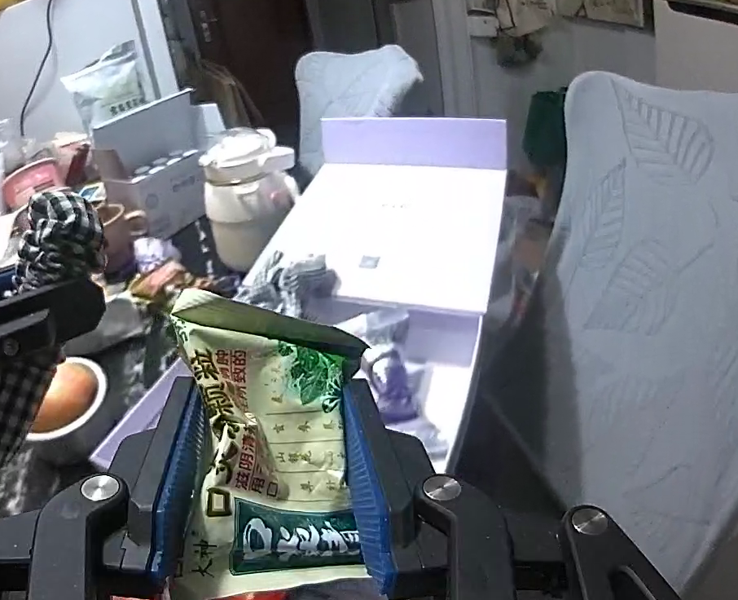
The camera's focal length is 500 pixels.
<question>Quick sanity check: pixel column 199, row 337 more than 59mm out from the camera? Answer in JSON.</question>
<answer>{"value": true}</answer>
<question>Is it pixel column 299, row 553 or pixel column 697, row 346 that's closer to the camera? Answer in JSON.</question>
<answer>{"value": "pixel column 299, row 553"}</answer>
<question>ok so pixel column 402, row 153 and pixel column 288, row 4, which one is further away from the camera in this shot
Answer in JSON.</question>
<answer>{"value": "pixel column 288, row 4"}</answer>
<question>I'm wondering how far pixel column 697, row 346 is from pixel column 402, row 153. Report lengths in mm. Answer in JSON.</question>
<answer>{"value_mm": 391}</answer>
